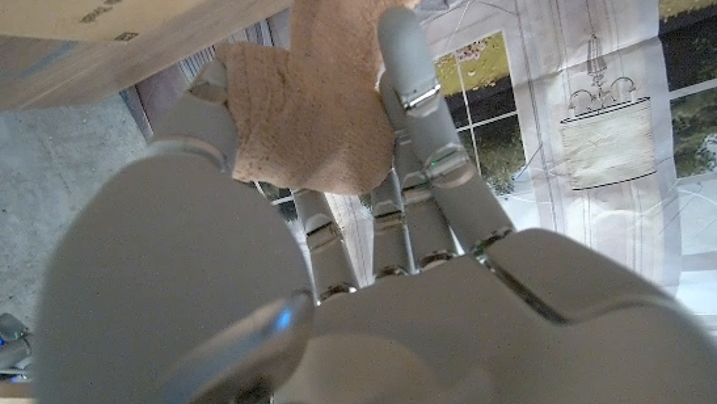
distance from the spot at pixel (642, 160) to the spot at pixel (1, 147) (cm): 120.1
the spot at pixel (45, 239) to the spot at pixel (642, 160) depth separation (cm): 15.6
lens-to-spot at pixel (1, 147) distance (cm): 58.8
spatial distance the spot at pixel (488, 58) to the spot at pixel (425, 15) (cm): 13.2
3D distance between the spot at pixel (45, 239) and the spot at pixel (661, 282) (cm): 123.1
measured depth of the spot at pixel (662, 160) (cm): 46.8
